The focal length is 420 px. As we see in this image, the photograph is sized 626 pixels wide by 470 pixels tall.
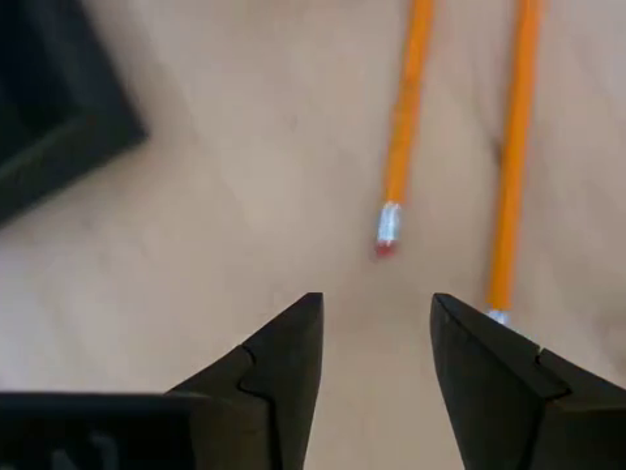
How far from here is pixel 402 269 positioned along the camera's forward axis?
15.6 cm

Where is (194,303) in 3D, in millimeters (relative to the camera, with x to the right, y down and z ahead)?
(-48, 28, 176)

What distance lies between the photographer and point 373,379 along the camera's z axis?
15.9cm

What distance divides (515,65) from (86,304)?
0.197 metres

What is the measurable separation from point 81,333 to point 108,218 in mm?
52

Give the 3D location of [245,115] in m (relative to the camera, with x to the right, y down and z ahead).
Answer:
(-0.026, -0.048, 0.171)

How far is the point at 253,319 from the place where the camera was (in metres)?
0.170

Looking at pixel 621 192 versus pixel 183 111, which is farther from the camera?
pixel 183 111

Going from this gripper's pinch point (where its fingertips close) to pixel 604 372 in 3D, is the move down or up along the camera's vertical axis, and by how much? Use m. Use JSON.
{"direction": "down", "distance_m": 0.028}

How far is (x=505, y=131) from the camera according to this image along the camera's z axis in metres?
0.148

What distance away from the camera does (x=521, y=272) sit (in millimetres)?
146

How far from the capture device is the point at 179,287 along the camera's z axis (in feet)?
0.582

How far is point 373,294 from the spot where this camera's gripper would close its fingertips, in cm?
5.1

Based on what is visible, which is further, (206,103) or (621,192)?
(206,103)

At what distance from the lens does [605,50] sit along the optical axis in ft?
0.460

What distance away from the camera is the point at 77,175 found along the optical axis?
186 mm

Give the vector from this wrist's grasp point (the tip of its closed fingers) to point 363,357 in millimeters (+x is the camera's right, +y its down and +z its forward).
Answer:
(2, 26, 51)

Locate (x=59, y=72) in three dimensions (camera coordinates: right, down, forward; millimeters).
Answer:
(-105, -67, 182)

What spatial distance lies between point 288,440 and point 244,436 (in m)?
0.023

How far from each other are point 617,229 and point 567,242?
1.7 centimetres

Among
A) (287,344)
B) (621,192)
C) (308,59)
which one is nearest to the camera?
(287,344)

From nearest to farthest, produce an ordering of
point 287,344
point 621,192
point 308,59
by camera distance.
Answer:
1. point 287,344
2. point 621,192
3. point 308,59

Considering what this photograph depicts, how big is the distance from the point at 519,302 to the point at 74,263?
0.598 ft

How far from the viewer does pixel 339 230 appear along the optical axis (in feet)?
0.531

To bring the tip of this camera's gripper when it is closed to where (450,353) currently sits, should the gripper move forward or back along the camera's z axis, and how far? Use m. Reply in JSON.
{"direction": "back", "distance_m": 0.020}

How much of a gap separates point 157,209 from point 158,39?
0.232ft

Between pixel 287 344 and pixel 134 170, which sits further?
pixel 134 170
